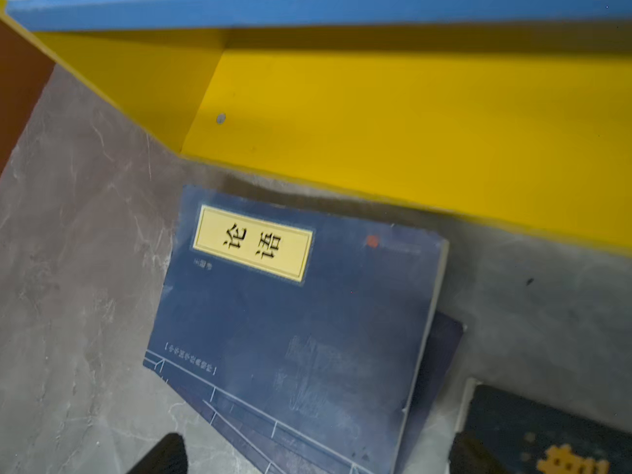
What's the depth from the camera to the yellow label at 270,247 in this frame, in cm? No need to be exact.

~22 centimetres.

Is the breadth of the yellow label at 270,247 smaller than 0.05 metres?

Yes.

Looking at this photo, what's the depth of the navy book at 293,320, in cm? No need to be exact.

~20 centimetres.

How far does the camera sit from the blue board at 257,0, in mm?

~106 millimetres.

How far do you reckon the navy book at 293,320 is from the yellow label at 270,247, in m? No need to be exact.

~0.05 metres.

